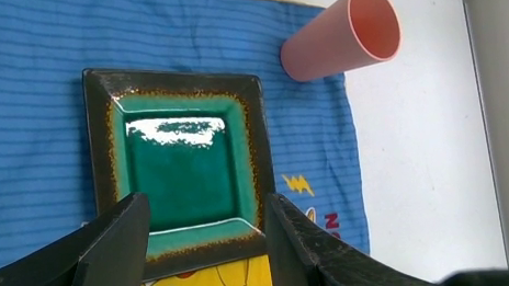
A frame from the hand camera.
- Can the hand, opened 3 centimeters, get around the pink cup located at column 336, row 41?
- Nope.
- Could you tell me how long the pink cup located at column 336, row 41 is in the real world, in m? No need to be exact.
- 0.14 meters.
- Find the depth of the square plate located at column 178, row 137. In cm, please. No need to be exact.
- 45 centimeters.
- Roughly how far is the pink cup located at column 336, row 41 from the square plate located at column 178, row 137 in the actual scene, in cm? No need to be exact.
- 20 centimeters.
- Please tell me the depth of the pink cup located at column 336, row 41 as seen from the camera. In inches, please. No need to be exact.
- 18 inches.
